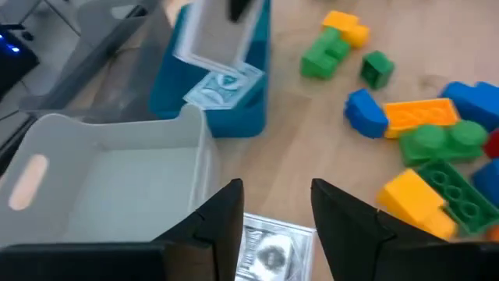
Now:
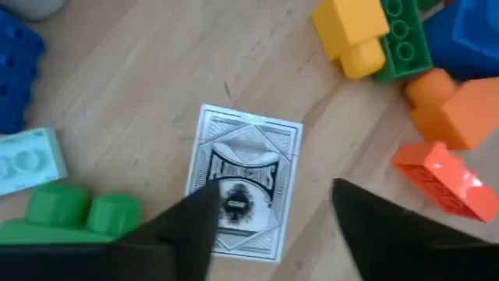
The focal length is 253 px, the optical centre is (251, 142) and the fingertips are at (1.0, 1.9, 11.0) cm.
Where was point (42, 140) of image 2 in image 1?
out of view
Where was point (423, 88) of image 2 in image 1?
out of view
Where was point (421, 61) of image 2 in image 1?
[489, 213]
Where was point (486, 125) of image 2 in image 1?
out of view
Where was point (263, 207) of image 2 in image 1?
out of view
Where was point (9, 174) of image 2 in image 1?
out of view
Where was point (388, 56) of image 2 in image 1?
[457, 219]
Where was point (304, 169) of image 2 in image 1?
out of view
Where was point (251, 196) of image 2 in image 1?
out of view
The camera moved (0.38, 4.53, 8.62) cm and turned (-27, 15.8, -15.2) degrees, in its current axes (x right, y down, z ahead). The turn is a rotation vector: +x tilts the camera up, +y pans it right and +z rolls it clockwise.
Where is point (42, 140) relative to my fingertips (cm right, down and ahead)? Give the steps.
Same point in image 1: out of view, so can't triangulate
Estimated depth ≈ 14.8 cm
Right of the camera ≈ -12.4 cm
Down from the camera ≈ -0.2 cm
From the fingertips = (right, down, depth) - fingertips = (-12.4, -0.2, 14.8) - (1.0, 1.9, 11.0) = (-13.4, -2.1, 3.8) cm
Between the fingers? no
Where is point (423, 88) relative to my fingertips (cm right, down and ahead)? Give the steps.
Same point in image 1: out of view, so can't triangulate
Estimated depth ≈ 17.5 cm
Right of the camera ≈ 12.1 cm
Down from the camera ≈ -3.8 cm
From the fingertips = (right, down, depth) - fingertips = (12.1, -3.8, 17.5) - (1.0, 1.9, 11.0) = (11.1, -5.7, 6.5) cm
Between the fingers? no
